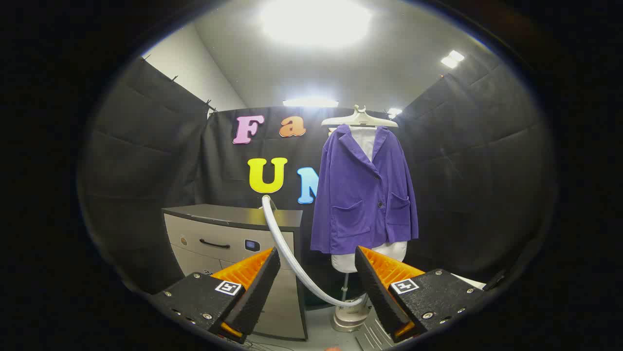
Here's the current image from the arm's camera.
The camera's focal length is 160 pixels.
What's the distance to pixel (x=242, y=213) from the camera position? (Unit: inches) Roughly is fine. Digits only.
20
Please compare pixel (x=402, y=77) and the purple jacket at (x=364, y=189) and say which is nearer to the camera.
purple jacket at (x=364, y=189)
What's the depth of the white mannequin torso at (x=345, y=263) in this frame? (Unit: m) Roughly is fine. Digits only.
0.54
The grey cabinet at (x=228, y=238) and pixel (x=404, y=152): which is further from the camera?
pixel (x=404, y=152)
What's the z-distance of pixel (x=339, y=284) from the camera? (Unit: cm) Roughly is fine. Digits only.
92
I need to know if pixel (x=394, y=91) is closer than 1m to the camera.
No
